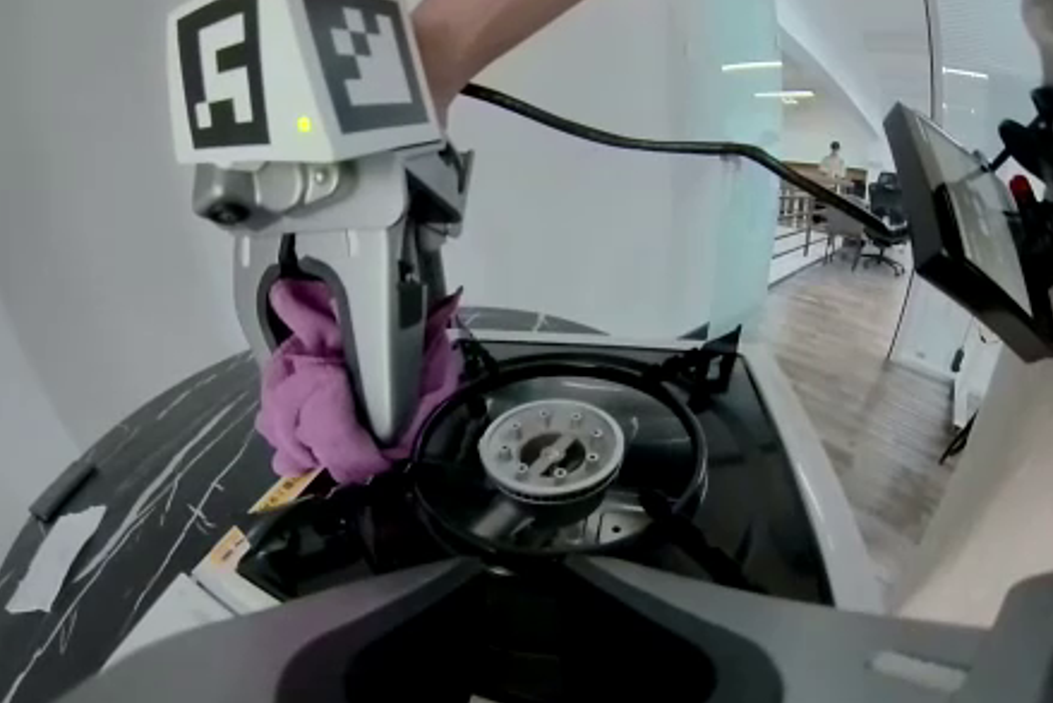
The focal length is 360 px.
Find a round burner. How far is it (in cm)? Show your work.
Position in the image: (552, 447)
Endpoints: (478, 451), (622, 451)
Span in the image = 622 − 478 = 144 px
Real span ≈ 6.6 cm
Distance = focal length × real span ÷ span in the image = 360 × 6.6 ÷ 144 = 16.5 cm
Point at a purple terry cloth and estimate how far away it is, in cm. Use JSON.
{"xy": [308, 418], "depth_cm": 14.2}
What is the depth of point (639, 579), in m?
0.080
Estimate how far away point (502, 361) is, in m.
0.237
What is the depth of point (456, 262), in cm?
100.4
